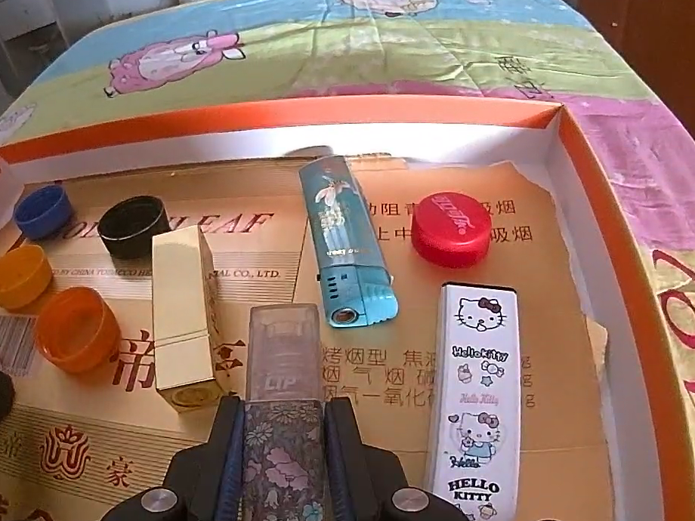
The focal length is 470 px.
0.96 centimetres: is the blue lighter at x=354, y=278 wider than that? Yep.
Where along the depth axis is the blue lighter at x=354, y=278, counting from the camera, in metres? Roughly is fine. 0.15 metres.
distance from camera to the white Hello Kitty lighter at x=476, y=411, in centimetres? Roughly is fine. 11 centimetres.
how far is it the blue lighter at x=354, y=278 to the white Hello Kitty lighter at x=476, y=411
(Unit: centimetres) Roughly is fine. 6 centimetres.
